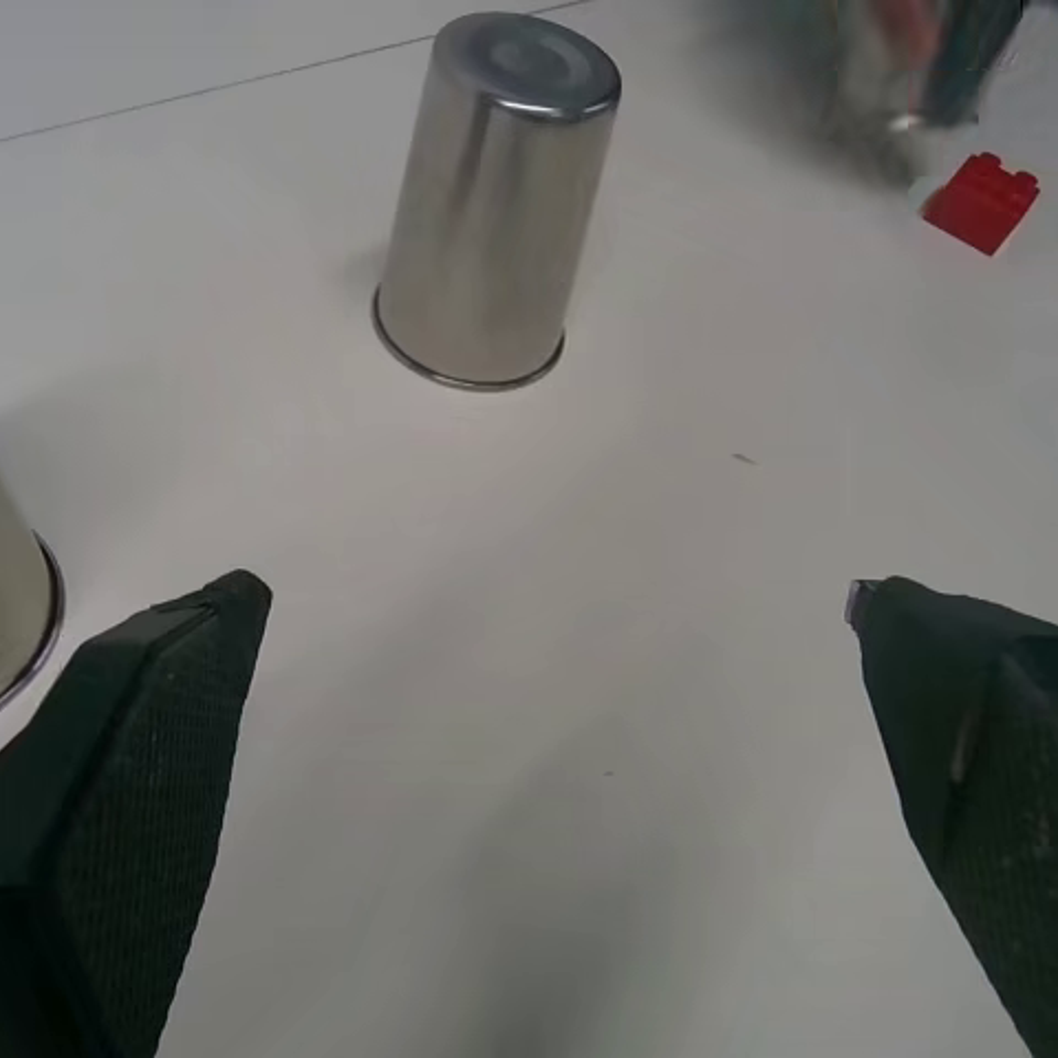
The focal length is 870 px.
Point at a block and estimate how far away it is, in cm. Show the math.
Pixel: (979, 206)
Endpoints: (958, 239), (1001, 162)
Span in pixels = √((1001 − 958)² + (239 − 162)²) = 88 px
Physical span ≈ 3.6 cm
Distance = focal length × physical span / span in pixels = 870 × 3.6 / 88 = 35.6 cm
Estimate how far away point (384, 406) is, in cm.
24.5
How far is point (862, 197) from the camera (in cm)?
36.0
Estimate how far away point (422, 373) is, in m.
0.255
